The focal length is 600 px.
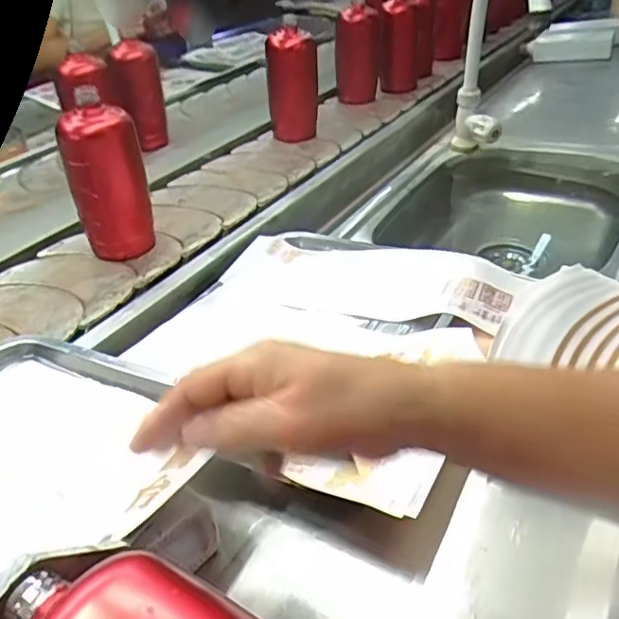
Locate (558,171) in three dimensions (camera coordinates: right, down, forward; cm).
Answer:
(40.6, -22.4, 97.2)

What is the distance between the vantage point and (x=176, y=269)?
2.230 feet

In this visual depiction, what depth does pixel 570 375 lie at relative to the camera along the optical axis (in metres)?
0.29

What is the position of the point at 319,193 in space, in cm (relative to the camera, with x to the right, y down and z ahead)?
(1.4, -16.7, 86.0)

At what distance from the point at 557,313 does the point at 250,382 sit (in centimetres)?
36.2

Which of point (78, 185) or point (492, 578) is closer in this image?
point (492, 578)

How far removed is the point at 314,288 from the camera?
26.03 inches

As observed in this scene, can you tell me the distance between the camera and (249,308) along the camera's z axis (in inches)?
26.18

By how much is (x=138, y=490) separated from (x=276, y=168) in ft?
2.27

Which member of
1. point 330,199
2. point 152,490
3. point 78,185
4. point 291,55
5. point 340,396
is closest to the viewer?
point 340,396

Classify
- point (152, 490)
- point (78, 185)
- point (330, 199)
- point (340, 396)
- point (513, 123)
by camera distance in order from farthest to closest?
point (513, 123) → point (330, 199) → point (78, 185) → point (152, 490) → point (340, 396)

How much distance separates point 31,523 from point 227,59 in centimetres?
155.9

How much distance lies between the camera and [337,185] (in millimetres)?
886

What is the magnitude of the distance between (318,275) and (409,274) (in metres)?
0.11

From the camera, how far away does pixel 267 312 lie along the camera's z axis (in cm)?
65.9

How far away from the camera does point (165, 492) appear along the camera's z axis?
13.71 inches

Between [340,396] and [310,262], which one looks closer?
[340,396]

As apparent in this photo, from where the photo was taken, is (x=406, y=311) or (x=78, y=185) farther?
(x=78, y=185)

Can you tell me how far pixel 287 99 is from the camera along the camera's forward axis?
1038 millimetres

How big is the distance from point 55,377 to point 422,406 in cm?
33.6

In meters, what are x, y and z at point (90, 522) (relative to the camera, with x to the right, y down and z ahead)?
(-0.134, 0.130, 0.365)

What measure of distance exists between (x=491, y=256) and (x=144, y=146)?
2.032ft

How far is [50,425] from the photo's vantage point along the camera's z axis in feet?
1.46
